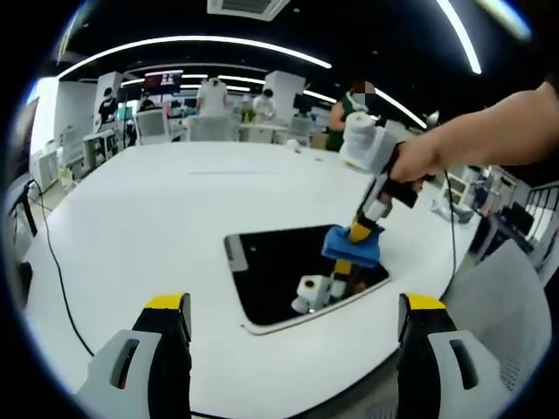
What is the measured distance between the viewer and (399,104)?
12.437 ft

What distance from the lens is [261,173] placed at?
608 millimetres

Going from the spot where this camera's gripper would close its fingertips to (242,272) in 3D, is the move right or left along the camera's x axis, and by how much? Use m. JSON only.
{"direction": "left", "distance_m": 0.058}

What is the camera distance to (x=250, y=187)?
485mm

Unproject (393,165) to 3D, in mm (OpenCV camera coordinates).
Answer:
(138, -64, 213)

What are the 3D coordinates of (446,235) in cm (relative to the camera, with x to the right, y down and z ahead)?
(53.7, 7.3, 46.0)

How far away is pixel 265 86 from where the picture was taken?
448.5 cm

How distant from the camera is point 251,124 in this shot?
111.57 inches

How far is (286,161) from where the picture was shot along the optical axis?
82.2 centimetres

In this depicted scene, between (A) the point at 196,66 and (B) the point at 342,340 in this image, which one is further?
(A) the point at 196,66

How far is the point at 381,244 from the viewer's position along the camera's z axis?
34.6 centimetres

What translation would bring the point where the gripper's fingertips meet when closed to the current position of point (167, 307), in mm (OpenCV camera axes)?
(-62, -1, -51)

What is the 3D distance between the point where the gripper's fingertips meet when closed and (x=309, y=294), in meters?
0.105

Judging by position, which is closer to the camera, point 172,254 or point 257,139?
point 172,254

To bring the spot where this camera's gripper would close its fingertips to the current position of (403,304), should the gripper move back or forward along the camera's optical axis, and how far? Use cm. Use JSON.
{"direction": "back", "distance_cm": 3.9}

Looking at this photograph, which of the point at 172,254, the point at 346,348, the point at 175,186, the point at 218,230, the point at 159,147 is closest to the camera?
the point at 346,348

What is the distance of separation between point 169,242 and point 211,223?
3.49 inches

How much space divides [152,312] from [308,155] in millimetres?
1104

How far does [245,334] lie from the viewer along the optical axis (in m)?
0.156

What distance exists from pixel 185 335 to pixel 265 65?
18.506 ft

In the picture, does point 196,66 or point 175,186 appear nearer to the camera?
point 175,186

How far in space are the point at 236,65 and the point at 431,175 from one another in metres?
5.649

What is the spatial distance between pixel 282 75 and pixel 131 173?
518.5cm

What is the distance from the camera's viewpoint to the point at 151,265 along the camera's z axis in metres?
0.196

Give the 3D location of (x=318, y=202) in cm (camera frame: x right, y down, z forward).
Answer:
(7.5, -3.0, 47.3)

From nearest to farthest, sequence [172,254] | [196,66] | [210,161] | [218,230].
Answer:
[172,254] → [218,230] → [210,161] → [196,66]

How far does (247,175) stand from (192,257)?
1.230 ft
